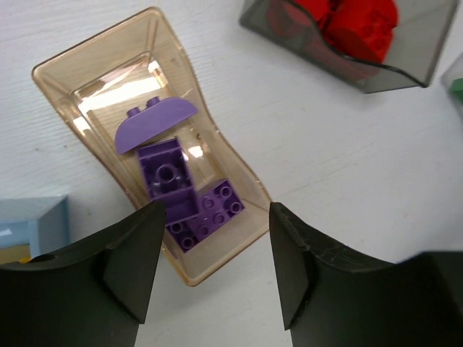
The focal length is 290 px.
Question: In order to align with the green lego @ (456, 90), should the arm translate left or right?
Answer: Right.

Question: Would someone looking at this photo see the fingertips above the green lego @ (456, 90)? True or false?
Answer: False.

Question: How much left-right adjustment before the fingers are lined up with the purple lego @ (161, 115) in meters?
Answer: 0.041 m left.

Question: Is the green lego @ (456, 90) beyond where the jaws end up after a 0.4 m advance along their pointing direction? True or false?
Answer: False.

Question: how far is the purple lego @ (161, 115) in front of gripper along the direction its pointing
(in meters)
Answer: 0.078 m.

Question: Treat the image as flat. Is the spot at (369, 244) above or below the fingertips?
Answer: Below.

